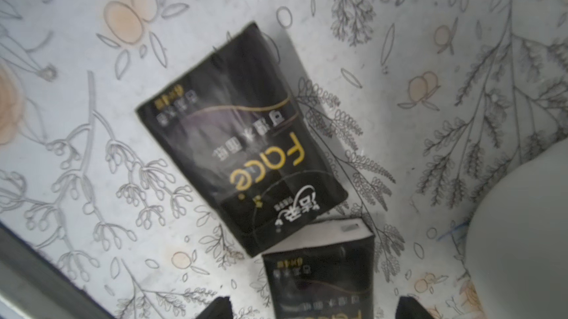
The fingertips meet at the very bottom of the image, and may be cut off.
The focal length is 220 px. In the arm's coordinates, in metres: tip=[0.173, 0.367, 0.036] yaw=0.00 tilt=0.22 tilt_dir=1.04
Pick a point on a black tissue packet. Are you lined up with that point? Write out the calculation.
Black tissue packet: pixel (223, 118)
Going straight down, the gripper lands at: (315, 309)
Gap right in the image ≈ -0.030 m
Gap up in the image ≈ 0.074 m
Image right, in the arm's axes = (cos(yaw), sin(yaw)) = (cos(0.00), sin(0.00)) = (1.000, 0.000)
Image up, in the arm's axes = (-sin(yaw), cos(yaw)) = (0.000, 1.000)
Move = gap right * image right + gap up * image up = -0.030 * (1.000, 0.000) + 0.074 * (0.000, 1.000) = (-0.030, 0.074) m
New position = tip + move = (0.173, 0.367) + (-0.030, 0.074) = (0.143, 0.441) m
Length of the move = sqrt((-0.030)^2 + 0.074^2) = 0.080 m
Lined up (within 0.02 m)? 0.080 >= 0.02, so no
